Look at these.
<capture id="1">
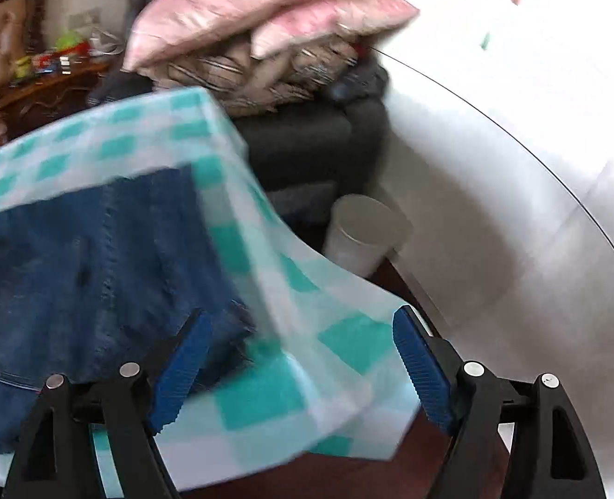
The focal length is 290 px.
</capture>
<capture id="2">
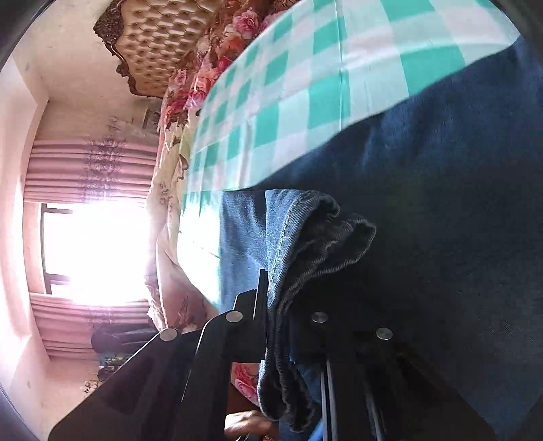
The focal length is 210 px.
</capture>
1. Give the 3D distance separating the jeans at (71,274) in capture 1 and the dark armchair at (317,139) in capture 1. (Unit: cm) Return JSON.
{"estimate_cm": 70.8}
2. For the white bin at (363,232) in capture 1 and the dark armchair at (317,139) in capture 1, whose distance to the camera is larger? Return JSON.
{"estimate": "white bin"}
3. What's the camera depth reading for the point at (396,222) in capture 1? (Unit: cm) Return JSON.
{"estimate_cm": 95.1}
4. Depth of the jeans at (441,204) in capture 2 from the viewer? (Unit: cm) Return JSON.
{"estimate_cm": 9.1}
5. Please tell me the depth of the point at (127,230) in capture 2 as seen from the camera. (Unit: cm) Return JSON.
{"estimate_cm": 210.7}
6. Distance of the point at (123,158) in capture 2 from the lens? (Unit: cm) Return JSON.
{"estimate_cm": 205.1}
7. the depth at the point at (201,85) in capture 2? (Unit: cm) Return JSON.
{"estimate_cm": 67.2}
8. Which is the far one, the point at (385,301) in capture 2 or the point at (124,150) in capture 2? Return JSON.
{"estimate": "point at (124,150) in capture 2"}
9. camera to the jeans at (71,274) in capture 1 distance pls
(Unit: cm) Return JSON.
{"estimate_cm": 16.7}
